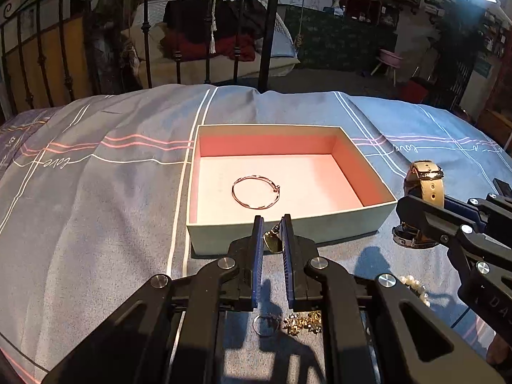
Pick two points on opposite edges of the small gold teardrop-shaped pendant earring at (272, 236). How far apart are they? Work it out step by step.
True span ≈ 1.5 cm
Endpoints: (271, 228), (274, 253)
Span in pixels = sqrt((274 - 271)^2 + (253 - 228)^2) = 25 px
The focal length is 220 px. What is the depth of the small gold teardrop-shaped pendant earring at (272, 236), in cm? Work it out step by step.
Depth = focal length * true span / span in pixels = 220 * 1.5 / 25 = 13.2 cm
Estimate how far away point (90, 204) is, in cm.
18.3
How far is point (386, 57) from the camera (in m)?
2.374
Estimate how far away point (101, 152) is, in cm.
24.5
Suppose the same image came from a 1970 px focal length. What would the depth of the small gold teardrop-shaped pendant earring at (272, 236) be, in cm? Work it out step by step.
Depth = focal length * true span / span in pixels = 1970 * 1.5 / 25 = 118.2 cm
